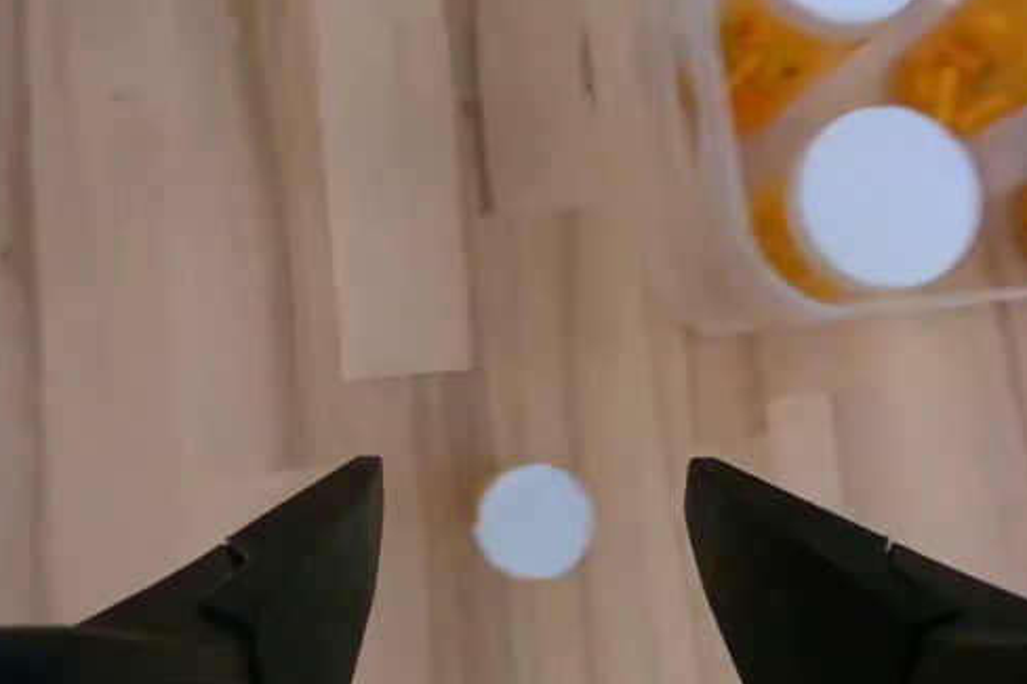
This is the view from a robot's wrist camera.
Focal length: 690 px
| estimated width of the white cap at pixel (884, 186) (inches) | 2 |
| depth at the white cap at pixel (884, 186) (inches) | 6 |
